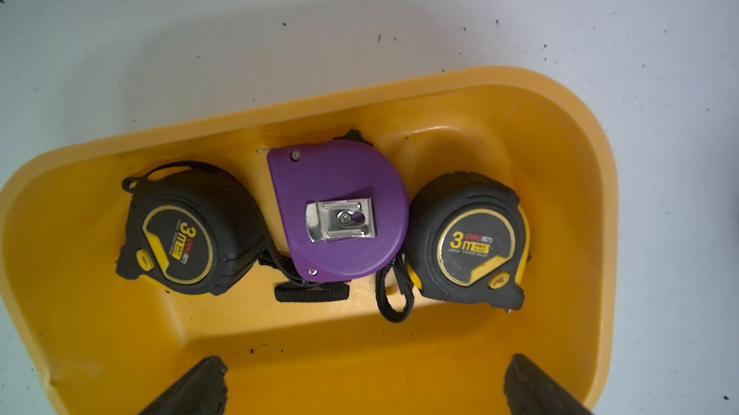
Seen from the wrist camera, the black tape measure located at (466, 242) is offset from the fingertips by 4.9 cm to the right.
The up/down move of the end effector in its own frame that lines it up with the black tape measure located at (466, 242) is 1.0 cm up.
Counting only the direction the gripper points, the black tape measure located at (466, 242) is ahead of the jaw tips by 5.5 cm.
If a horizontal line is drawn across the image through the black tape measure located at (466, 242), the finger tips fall below it.
